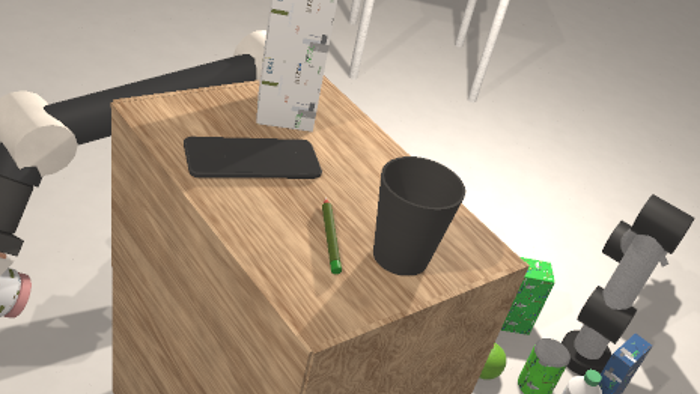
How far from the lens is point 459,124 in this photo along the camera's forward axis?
89.76 inches

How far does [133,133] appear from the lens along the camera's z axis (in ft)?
3.15

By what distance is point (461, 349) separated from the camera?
0.93 metres

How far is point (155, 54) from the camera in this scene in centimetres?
223.6

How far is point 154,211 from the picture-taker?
0.97 metres

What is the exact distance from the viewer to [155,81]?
1.20 meters

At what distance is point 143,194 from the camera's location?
98.2 cm

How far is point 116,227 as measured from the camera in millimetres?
1098

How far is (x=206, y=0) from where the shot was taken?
2571 millimetres
